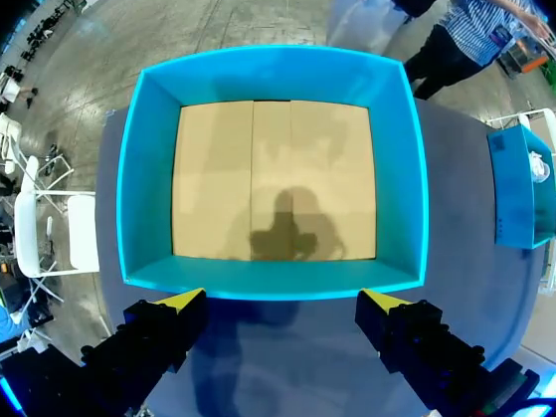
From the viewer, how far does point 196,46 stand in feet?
3.818

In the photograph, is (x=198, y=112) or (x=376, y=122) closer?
(x=376, y=122)

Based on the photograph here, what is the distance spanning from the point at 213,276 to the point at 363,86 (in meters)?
0.354

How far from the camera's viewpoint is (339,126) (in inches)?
13.29

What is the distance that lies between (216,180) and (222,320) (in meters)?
0.253

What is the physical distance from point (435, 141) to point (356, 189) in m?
0.230

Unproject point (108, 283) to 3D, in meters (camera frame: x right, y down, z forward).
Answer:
(-0.392, 0.168, 0.345)

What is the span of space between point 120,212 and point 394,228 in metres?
0.368

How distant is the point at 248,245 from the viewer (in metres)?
0.336

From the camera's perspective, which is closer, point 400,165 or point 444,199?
point 400,165

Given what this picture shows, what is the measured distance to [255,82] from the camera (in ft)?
0.935

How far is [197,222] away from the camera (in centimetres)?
33.8

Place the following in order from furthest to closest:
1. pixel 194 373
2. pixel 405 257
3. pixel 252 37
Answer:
pixel 252 37 → pixel 194 373 → pixel 405 257

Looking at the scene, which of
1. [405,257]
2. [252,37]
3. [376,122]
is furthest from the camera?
[252,37]

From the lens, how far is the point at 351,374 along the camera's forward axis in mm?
330

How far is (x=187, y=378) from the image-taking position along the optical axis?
0.337 m

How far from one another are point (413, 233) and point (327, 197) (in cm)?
15.2

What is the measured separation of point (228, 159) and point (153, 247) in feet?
0.613

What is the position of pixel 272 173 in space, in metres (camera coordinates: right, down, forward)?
(-0.010, -0.056, 0.338)

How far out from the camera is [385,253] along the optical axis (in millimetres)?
296

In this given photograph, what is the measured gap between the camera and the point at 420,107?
0.341m

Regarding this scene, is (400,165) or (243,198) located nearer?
(400,165)

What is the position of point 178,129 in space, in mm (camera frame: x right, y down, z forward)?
(-186, -147, 342)
